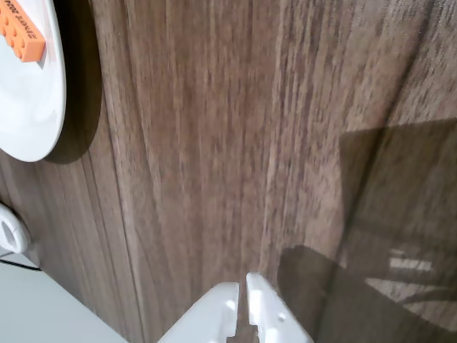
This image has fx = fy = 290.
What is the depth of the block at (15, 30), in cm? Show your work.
Actual size ≈ 1.9 cm
Edges: (5, 38), (30, 19)
Apparent size = √((30 − 5)² + (38 − 19)²) = 31 px
Depth = focal length × actual size ÷ apparent size = 290 × 1.9 ÷ 31 = 17.8 cm
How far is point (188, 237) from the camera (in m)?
0.177
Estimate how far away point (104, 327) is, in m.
0.332
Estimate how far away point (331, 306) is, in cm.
13.3
